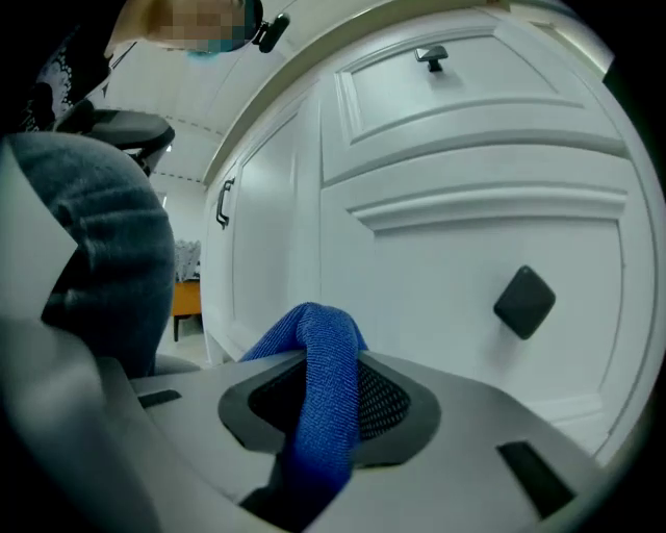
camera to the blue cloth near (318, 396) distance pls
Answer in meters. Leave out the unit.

0.076

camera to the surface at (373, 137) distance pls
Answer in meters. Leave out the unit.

0.107

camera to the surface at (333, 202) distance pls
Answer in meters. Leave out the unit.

0.132

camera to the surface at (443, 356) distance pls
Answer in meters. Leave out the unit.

0.083

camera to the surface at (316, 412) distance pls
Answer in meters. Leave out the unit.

0.070

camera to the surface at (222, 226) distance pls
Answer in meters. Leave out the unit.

0.342

